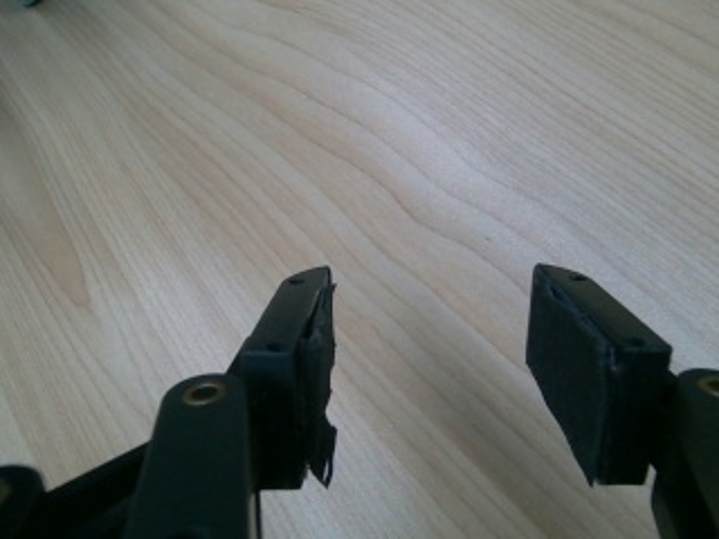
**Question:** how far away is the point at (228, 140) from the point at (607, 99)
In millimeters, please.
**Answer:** 140 millimeters

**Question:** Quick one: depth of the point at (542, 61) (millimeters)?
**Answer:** 174 millimeters

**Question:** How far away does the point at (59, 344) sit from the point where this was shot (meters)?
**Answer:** 0.177 meters

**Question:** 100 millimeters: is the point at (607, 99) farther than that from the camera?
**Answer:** Yes

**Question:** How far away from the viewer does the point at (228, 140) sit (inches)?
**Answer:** 7.6 inches

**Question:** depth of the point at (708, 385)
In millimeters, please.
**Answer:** 65 millimeters

